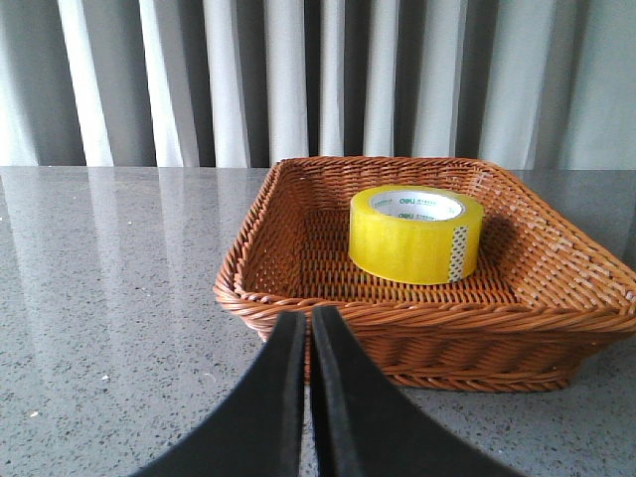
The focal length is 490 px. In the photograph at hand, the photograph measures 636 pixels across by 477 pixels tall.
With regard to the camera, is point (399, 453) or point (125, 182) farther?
point (125, 182)

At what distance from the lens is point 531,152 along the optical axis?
758 mm

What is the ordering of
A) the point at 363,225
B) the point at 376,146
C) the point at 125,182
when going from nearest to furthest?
1. the point at 363,225
2. the point at 125,182
3. the point at 376,146

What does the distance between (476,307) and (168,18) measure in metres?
0.63

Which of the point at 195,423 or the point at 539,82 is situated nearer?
the point at 195,423

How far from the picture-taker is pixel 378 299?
0.38 m

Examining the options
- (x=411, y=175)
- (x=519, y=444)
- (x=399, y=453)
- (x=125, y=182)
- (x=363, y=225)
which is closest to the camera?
(x=399, y=453)

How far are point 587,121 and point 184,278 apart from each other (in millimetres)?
651

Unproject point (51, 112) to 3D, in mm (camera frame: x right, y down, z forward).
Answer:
(-431, -167, 792)

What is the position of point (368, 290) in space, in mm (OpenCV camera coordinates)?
(40, 59, 389)

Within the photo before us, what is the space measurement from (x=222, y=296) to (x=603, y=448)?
0.695ft

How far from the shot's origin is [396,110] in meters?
0.76

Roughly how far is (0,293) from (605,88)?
0.81 meters

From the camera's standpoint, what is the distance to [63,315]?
372 millimetres

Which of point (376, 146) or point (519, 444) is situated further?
point (376, 146)

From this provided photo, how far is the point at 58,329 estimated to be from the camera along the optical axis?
354 millimetres

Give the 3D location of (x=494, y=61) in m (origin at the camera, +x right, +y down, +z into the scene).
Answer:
(0.259, -0.229, 0.722)

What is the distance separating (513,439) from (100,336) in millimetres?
272

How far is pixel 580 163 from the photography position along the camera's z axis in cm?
77.6

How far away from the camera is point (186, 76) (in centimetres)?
74.5

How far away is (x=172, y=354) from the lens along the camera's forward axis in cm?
32.5

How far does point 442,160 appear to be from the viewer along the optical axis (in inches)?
21.71

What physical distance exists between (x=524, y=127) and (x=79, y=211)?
0.63m
